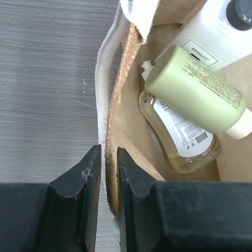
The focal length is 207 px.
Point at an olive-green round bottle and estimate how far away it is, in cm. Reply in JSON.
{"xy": [195, 89], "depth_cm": 25.1}
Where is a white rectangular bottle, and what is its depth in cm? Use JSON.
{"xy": [216, 36], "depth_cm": 22.5}
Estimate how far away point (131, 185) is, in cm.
7.8
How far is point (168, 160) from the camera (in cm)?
36.4
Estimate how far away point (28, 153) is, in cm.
33.8
